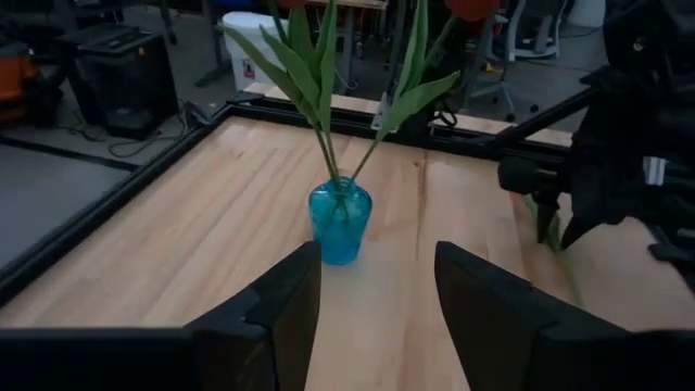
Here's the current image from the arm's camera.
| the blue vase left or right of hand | left |
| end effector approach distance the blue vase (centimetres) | 24.7 |
